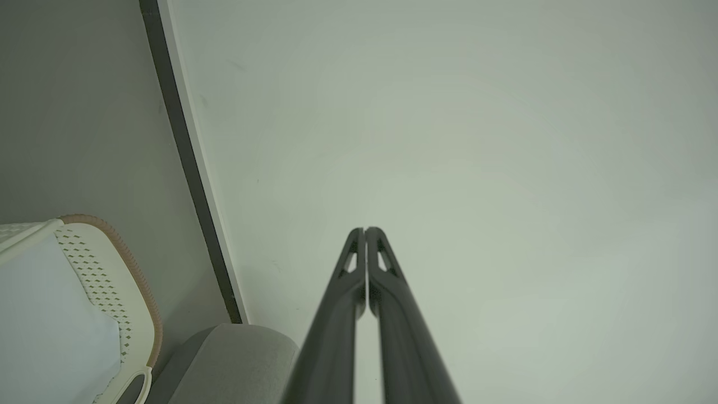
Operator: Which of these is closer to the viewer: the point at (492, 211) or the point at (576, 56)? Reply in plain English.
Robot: Checking the point at (492, 211) against the point at (576, 56), the one with less depth is the point at (576, 56).
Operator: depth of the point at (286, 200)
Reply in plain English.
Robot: The point at (286, 200) lies at roughly 30.0 in from the camera.
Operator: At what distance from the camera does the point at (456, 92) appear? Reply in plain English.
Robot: Seen from the camera, the point at (456, 92) lies at a depth of 24.4 in.
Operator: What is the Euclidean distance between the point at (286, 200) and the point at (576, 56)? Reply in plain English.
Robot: The straight-line distance between the point at (286, 200) and the point at (576, 56) is 30.0 in.
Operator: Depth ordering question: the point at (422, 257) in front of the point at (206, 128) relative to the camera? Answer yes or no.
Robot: No
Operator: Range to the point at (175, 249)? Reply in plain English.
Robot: The range from the camera to the point at (175, 249) is 27.8 in.
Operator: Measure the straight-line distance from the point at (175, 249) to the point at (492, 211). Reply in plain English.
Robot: The distance from the point at (175, 249) to the point at (492, 211) is 33.8 in.
